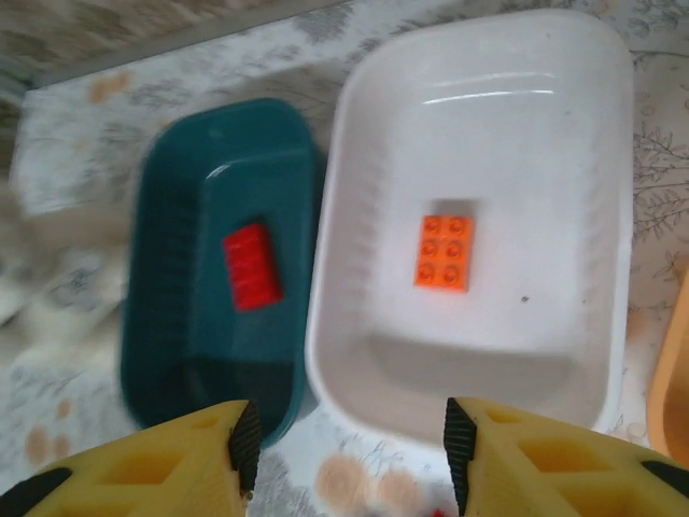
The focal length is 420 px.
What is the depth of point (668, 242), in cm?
24.1
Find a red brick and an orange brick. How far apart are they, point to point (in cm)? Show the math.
Red brick: at (251, 267), depth ≈ 33.3 cm
Orange brick: at (445, 251), depth ≈ 27.3 cm
Difference in the image plane ≈ 14.0 cm
Depth difference = 33.3 - 27.3 = 6.0 cm
Straight-line distance = √(difference in the image plane² + depth difference²) = √(14.0² + 6.0²) = 15.2 cm
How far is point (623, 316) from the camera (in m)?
0.189
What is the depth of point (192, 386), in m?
0.359
